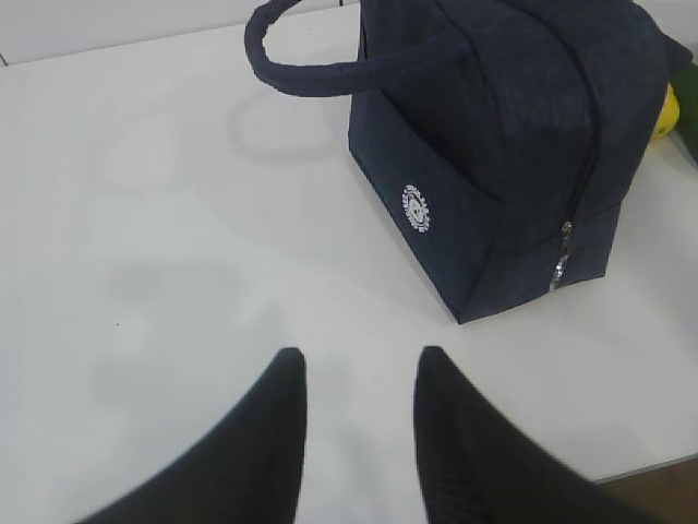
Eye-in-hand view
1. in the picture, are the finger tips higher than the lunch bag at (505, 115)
no
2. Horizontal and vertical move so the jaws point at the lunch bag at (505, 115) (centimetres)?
7.4 cm to the right, 4.0 cm up
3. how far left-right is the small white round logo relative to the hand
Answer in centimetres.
4.3 cm to the right
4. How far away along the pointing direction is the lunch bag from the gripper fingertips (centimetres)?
17.4 cm
